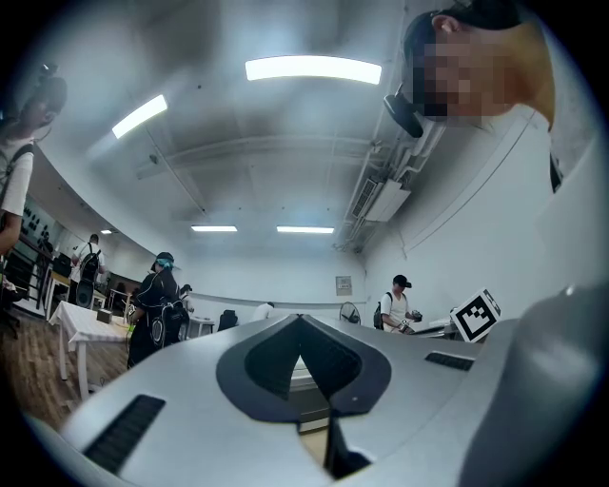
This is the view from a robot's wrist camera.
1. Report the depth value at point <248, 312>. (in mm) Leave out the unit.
3658
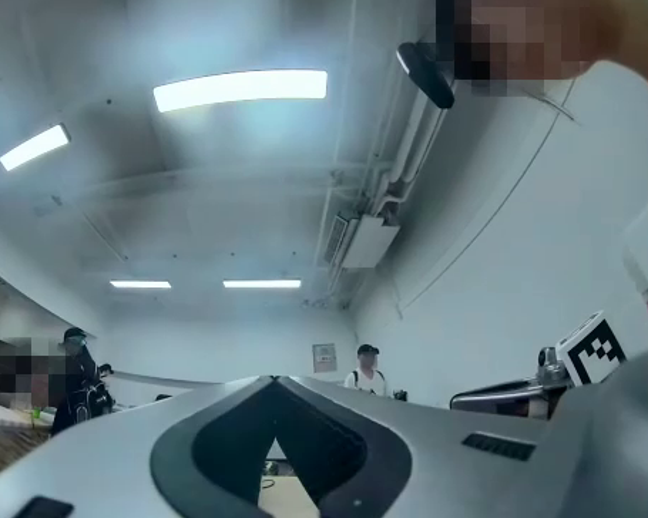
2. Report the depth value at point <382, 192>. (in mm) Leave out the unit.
2162
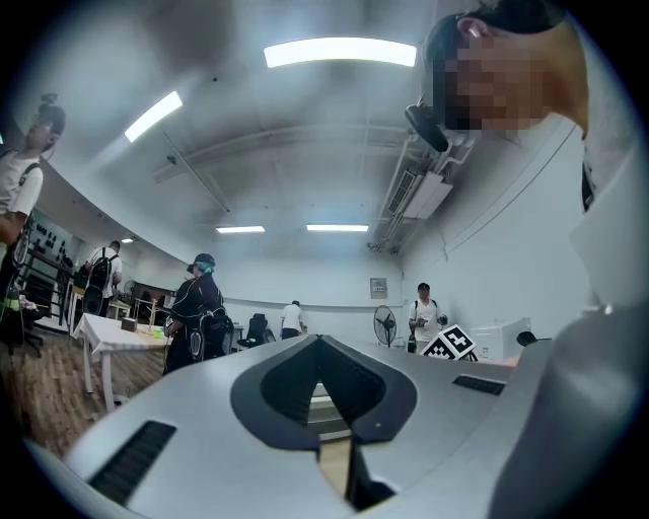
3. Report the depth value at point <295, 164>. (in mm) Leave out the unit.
2338
